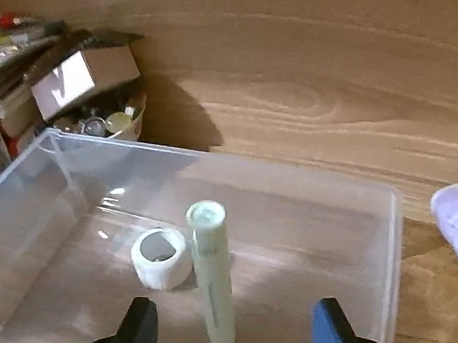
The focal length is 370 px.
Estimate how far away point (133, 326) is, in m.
0.099
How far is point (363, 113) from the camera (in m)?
0.286
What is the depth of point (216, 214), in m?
0.145
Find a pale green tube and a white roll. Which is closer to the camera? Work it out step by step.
Pale green tube: pixel (207, 217), depth ≈ 14.4 cm
White roll: pixel (160, 252), depth ≈ 25.1 cm
Depths: 14.4 < 25.1
Closer: pale green tube
